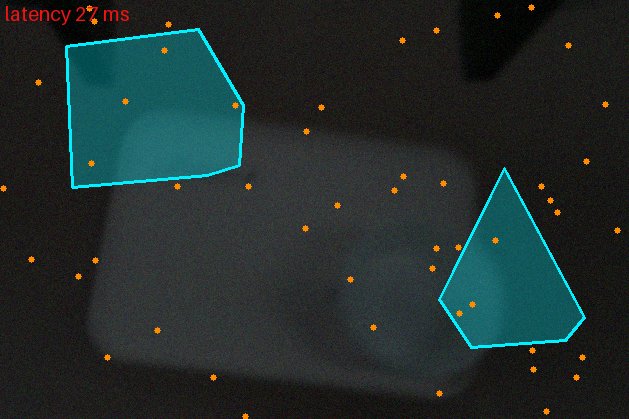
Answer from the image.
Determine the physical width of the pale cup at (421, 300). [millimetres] 122mm.
